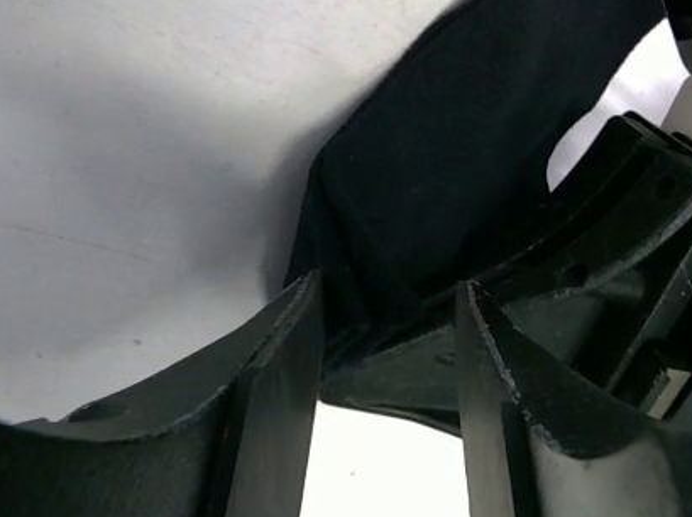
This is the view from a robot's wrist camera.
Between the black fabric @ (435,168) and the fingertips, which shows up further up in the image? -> The black fabric @ (435,168) is further up in the image.
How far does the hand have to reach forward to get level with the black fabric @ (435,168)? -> Around 5.9 centimeters to go.
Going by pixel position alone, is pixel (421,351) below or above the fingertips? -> In the image, pixel (421,351) is below the fingertips.
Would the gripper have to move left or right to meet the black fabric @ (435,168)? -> I'd say right.
